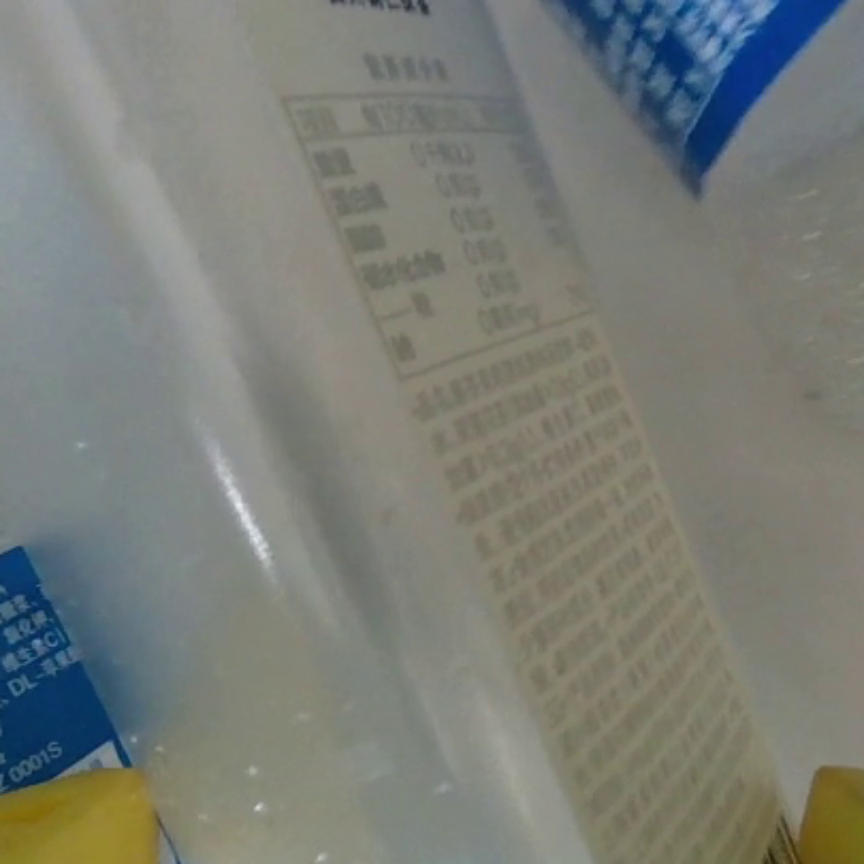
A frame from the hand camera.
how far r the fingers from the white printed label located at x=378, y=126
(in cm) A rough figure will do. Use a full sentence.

From the end effector fingertips to the white printed label located at x=378, y=126 it is 7 cm.

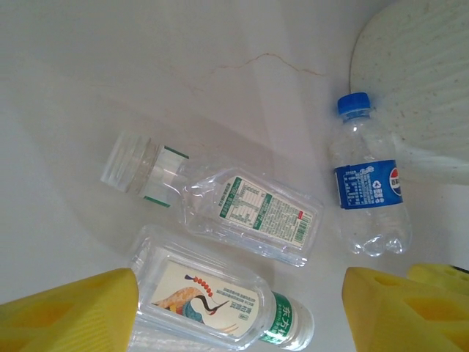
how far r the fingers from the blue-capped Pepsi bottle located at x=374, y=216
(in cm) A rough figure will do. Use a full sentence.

From the end effector fingertips to the blue-capped Pepsi bottle it is 22 cm.

